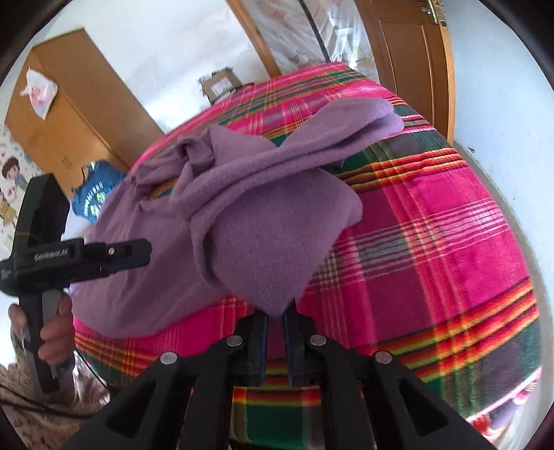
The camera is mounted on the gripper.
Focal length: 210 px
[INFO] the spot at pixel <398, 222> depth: 135 millimetres
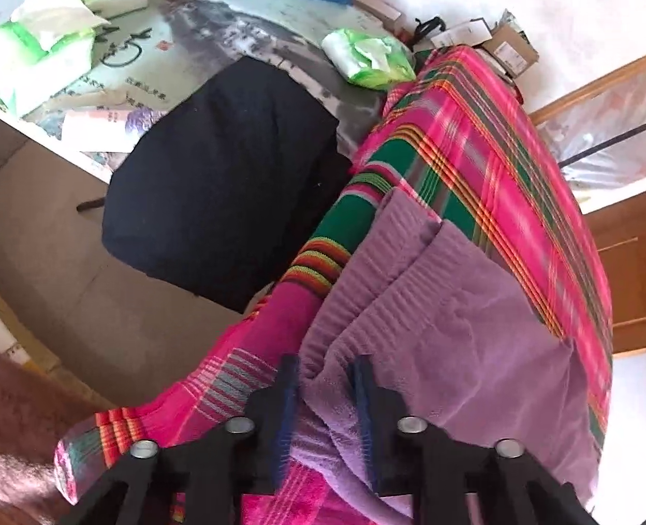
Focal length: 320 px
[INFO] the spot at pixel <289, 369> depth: 104 millimetres
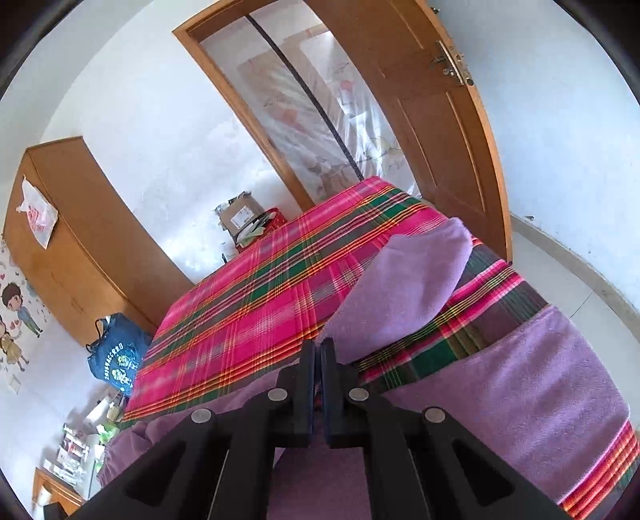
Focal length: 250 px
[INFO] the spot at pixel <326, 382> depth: 86 millimetres
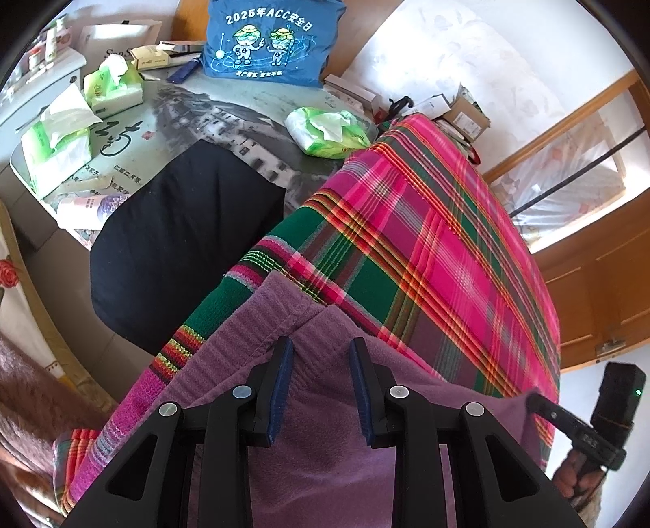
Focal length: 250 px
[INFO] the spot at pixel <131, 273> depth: 182 millimetres
